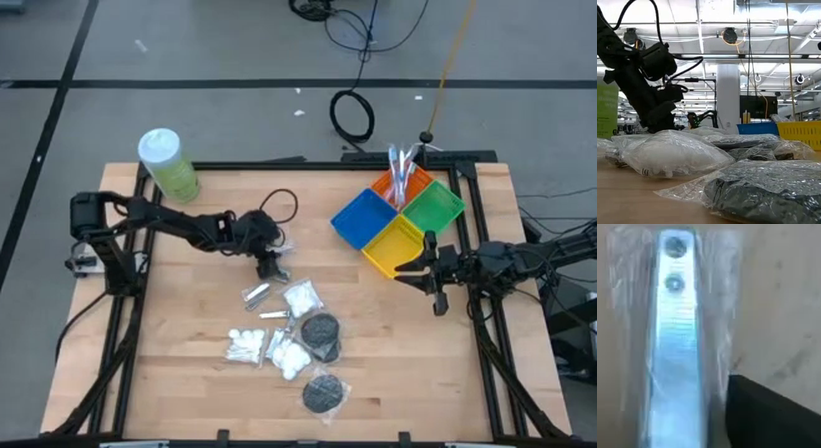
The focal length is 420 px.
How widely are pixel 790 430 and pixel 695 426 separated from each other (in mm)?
23

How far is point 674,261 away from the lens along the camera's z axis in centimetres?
10.3

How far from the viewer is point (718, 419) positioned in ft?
0.34

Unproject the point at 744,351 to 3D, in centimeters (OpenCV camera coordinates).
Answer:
(0.8, 0.4, 11.0)

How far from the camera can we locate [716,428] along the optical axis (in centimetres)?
10.4

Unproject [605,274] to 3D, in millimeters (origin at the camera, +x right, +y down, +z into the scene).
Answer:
(-26, -15, 102)

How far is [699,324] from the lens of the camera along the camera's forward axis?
103 millimetres

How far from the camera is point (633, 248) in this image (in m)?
0.10

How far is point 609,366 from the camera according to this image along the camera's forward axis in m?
0.10

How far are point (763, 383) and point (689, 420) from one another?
0.02m

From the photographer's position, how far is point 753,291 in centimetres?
11.3

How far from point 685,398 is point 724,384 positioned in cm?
1.3

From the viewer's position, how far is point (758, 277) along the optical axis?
0.11 meters

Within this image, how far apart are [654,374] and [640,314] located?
0.02 m

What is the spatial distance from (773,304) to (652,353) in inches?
1.40

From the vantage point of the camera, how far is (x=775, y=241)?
117mm

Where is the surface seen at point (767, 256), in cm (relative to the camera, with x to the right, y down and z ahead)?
(1.5, -2.1, 11.6)

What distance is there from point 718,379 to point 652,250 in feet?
0.12
